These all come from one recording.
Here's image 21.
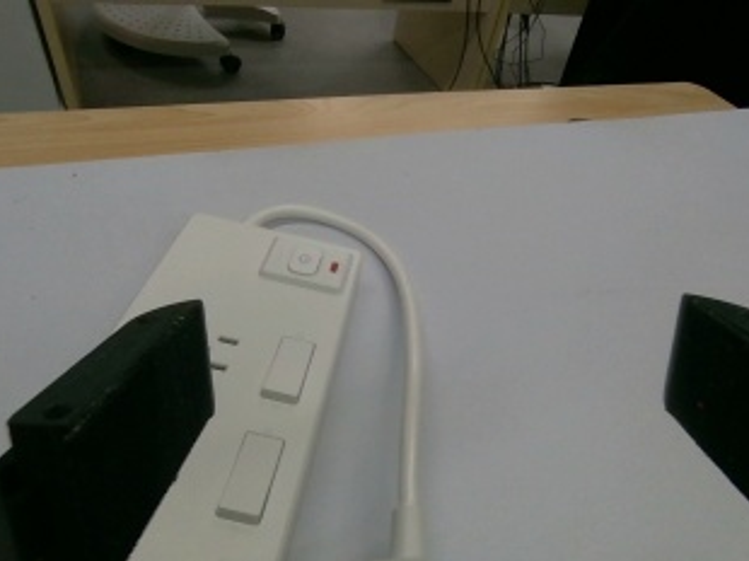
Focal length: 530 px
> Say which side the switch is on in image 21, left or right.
left
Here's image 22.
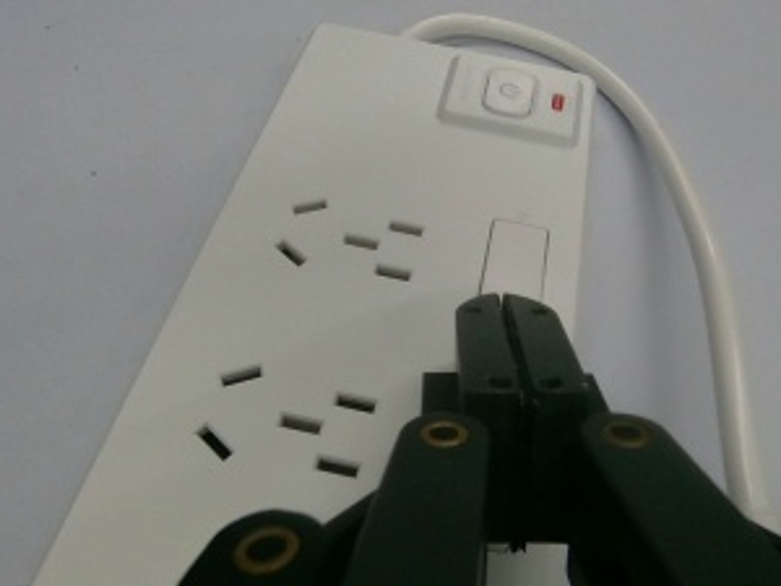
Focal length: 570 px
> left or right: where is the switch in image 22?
right
